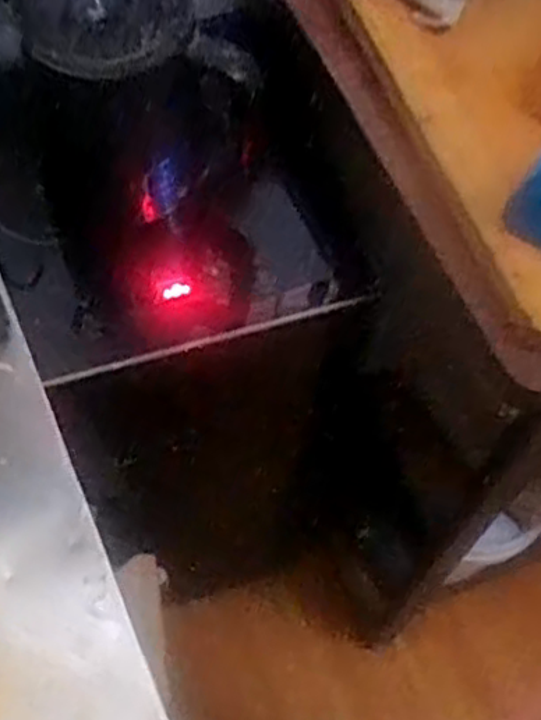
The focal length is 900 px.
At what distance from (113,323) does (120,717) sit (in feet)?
1.51

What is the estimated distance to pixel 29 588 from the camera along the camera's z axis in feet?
1.62

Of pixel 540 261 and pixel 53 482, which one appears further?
pixel 540 261

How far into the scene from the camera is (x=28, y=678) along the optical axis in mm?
471

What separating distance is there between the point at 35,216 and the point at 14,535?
342 mm

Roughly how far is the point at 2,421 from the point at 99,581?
12.3 centimetres

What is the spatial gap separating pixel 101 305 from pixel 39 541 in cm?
37.0

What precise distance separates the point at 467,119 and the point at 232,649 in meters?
0.83

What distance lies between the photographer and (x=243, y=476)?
1104mm

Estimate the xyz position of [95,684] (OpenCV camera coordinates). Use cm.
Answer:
(-9.7, 17.9, 46.9)

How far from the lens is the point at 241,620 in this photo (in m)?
1.26

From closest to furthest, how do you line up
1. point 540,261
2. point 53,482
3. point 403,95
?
point 53,482 < point 540,261 < point 403,95

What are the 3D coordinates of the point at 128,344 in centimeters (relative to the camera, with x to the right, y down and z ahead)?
(-13.8, -1.3, 88.1)

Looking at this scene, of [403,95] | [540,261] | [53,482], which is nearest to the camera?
[53,482]

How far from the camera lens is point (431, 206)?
0.65 meters

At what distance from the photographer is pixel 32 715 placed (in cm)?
46.0

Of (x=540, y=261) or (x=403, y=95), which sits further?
(x=403, y=95)

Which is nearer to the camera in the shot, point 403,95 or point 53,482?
point 53,482

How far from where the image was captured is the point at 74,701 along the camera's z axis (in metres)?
0.47

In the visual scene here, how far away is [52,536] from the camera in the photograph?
506 mm

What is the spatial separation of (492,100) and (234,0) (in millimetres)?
234

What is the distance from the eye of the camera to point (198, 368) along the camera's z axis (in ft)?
3.27

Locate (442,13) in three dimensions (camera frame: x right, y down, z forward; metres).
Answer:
(0.123, -0.245, 0.710)
